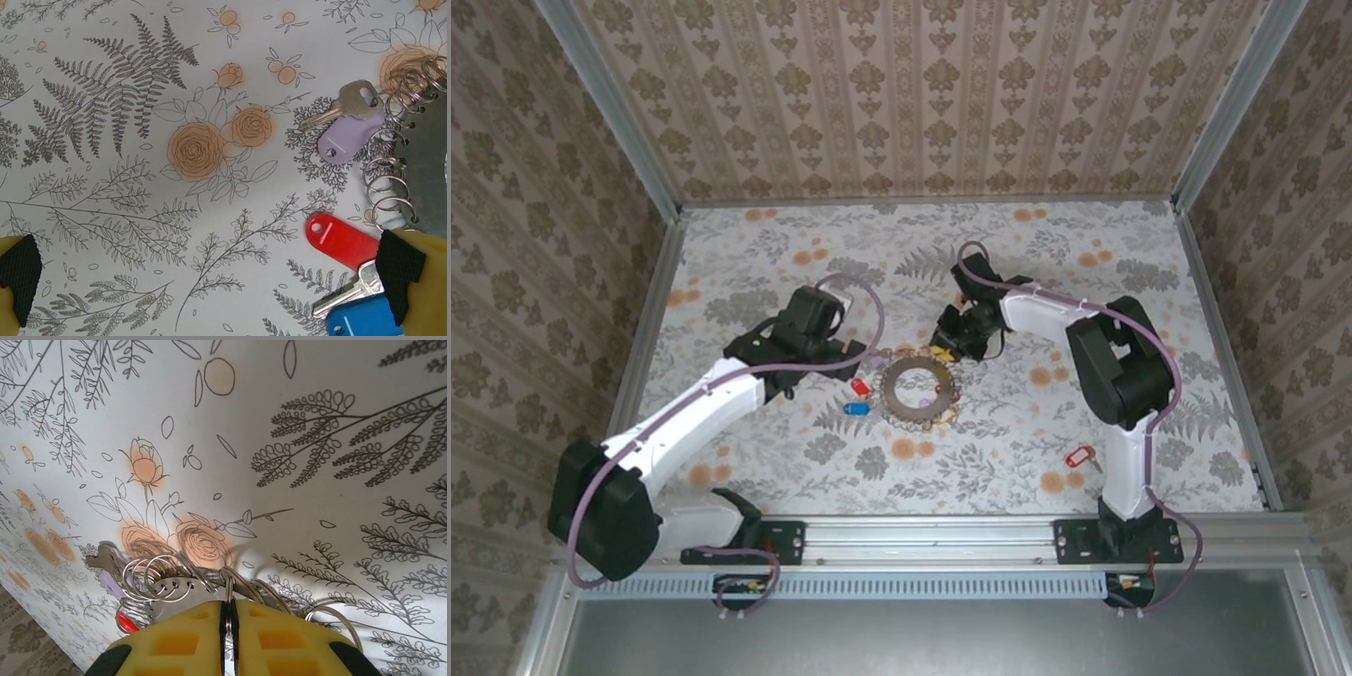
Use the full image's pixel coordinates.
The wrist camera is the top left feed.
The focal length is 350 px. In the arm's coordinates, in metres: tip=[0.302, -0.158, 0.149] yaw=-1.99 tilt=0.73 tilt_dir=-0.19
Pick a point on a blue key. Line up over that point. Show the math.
Blue key: at (362, 320)
Where the gripper would land: (249, 228)
Gap right in the image ≈ 0.062 m
Gap up in the image ≈ -0.050 m
Image right, in the arm's axes = (cos(yaw), sin(yaw)) = (cos(-1.99), sin(-1.99)) = (-0.407, -0.913)
Image up, in the arm's axes = (-sin(yaw), cos(yaw)) = (0.913, -0.407)
Move = gap right · image right + gap up · image up = 0.062 · (-0.407, -0.913) + (-0.050) · (0.913, -0.407) = (-0.071, -0.036) m
New position = tip + move = (0.302, -0.158) + (-0.071, -0.036) = (0.231, -0.194) m
Length of the move = √((-0.071)² + (-0.036)²) = 0.080 m
Lined up already (within 0.02 m)? 0.080 ≥ 0.02, so no
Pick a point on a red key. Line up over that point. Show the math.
Red key: at (343, 240)
Where the gripper would land: (249, 228)
Gap right in the image ≈ 0.056 m
Gap up in the image ≈ -0.007 m
Image right, in the arm's axes = (cos(yaw), sin(yaw)) = (cos(-1.99), sin(-1.99)) = (-0.407, -0.913)
Image up, in the arm's axes = (-sin(yaw), cos(yaw)) = (0.913, -0.407)
Move = gap right · image right + gap up · image up = 0.056 · (-0.407, -0.913) + (-0.007) · (0.913, -0.407) = (-0.029, -0.048) m
New position = tip + move = (0.302, -0.158) + (-0.029, -0.048) = (0.273, -0.206) m
Length of the move = √((-0.029)² + (-0.048)²) = 0.056 m
Lined up already (within 0.02 m)? 0.056 ≥ 0.02, so no
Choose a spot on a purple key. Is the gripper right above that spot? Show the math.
Purple key: at (349, 136)
Where the gripper would land: (249, 228)
Gap right in the image ≈ 0.066 m
Gap up in the image ≈ 0.055 m
Image right, in the arm's axes = (cos(yaw), sin(yaw)) = (cos(-1.99), sin(-1.99)) = (-0.407, -0.913)
Image up, in the arm's axes = (-sin(yaw), cos(yaw)) = (0.913, -0.407)
Move = gap right · image right + gap up · image up = 0.066 · (-0.407, -0.913) + 0.055 · (0.913, -0.407) = (0.023, -0.083) m
New position = tip + move = (0.302, -0.158) + (0.023, -0.083) = (0.325, -0.241) m
Length of the move = √(0.023² + (-0.083)²) = 0.086 m
Lined up (within 0.02 m)? 0.086 ≥ 0.02, so no
